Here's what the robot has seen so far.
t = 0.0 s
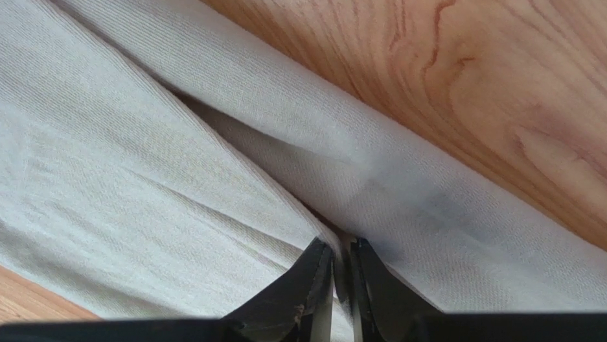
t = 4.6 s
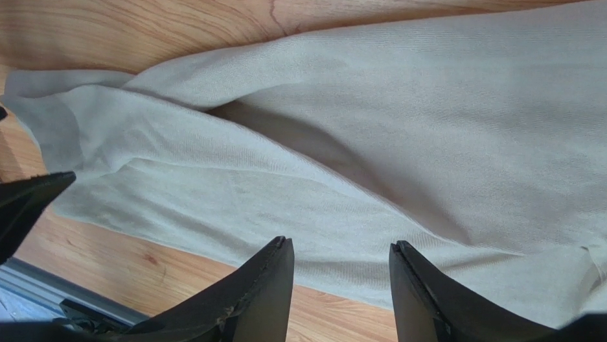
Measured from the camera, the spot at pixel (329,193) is 26.8 centimeters away.
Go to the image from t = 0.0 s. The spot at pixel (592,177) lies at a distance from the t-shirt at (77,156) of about 18.1 centimeters.
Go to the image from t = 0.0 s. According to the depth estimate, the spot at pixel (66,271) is 21.5 centimeters from the camera.
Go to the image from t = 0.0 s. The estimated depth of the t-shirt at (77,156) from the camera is 16.6 centimeters.
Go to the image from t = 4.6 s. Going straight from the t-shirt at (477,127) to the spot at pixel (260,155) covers 13.5 centimeters.
